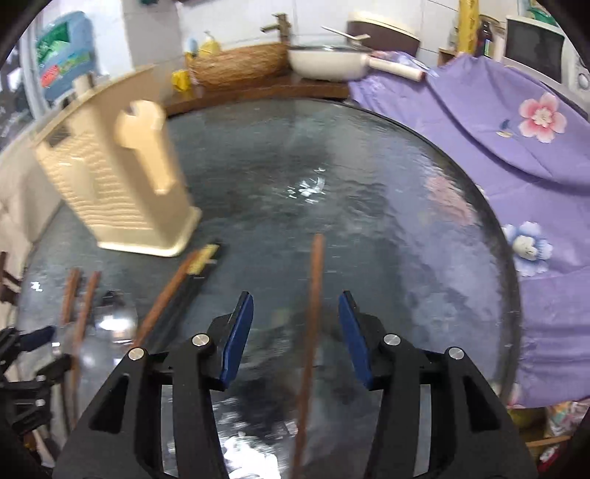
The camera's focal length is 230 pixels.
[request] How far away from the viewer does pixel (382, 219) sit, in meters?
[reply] 0.204 meters
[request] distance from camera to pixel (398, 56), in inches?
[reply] 18.8 inches
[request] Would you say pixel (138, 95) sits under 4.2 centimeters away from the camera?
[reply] no
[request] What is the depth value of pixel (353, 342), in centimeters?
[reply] 8.6 centimeters
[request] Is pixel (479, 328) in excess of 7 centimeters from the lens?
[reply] yes
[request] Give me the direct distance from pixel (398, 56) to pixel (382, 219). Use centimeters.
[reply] 65.2 centimeters
